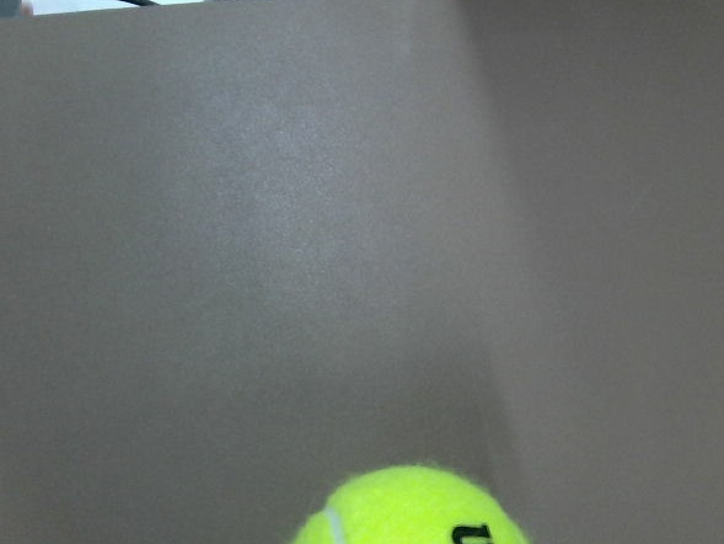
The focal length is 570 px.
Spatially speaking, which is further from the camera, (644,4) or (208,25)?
(644,4)

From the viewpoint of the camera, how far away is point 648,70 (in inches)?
10.20

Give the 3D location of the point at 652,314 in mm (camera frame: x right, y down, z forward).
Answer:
(115, 17, 222)

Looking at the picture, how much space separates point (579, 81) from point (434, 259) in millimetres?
111

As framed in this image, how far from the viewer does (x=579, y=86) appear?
0.824 ft

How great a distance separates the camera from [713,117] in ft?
0.839

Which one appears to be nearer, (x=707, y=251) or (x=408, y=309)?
(x=408, y=309)

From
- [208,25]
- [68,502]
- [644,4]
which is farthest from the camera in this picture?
[644,4]

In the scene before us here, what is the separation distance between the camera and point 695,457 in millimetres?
206

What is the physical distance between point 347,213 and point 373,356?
0.183ft

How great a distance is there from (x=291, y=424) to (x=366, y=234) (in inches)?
2.95

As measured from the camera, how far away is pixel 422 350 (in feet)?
0.675

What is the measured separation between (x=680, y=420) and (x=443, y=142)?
0.141 meters

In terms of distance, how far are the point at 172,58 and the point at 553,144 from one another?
161 millimetres

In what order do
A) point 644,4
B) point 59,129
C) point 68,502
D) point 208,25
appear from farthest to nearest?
point 644,4, point 208,25, point 59,129, point 68,502

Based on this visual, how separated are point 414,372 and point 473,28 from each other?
156 mm

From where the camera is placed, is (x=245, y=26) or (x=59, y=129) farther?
(x=245, y=26)

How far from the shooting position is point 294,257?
0.211m

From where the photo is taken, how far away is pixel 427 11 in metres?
0.253

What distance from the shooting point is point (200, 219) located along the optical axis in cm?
21.1

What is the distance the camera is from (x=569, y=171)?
23.7 cm

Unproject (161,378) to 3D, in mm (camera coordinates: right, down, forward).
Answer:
(-67, 36, 192)

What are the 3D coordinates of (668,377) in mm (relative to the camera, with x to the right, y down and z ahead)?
(118, 40, 215)
